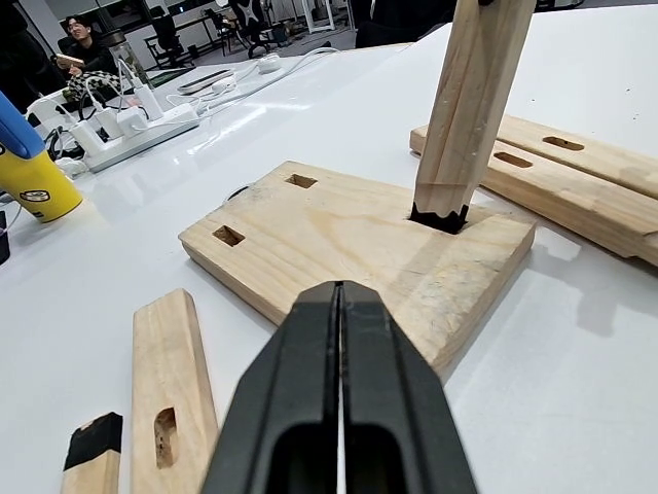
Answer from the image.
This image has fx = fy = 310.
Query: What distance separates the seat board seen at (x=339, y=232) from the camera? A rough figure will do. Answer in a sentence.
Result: The seat board seen at (x=339, y=232) is at a depth of 217 mm.
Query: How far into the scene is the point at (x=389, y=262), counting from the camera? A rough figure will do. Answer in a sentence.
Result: Seen from the camera, the point at (x=389, y=262) lies at a depth of 183 mm.
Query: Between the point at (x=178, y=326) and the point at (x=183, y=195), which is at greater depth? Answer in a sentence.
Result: Of the point at (x=178, y=326) and the point at (x=183, y=195), the one farther from the camera is the point at (x=183, y=195).
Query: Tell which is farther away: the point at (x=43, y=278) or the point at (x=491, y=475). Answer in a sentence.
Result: Checking the point at (x=43, y=278) against the point at (x=491, y=475), the farther from the camera turns out to be the point at (x=43, y=278).
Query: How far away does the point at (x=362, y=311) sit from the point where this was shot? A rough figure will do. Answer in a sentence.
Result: Along the camera's viewing axis, the point at (x=362, y=311) is 77 mm out.
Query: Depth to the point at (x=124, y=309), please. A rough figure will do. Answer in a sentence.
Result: The depth of the point at (x=124, y=309) is 260 mm.
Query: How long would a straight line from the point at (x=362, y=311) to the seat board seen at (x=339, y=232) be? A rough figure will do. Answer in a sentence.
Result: The seat board seen at (x=339, y=232) lies at a distance from the point at (x=362, y=311) of about 145 mm.
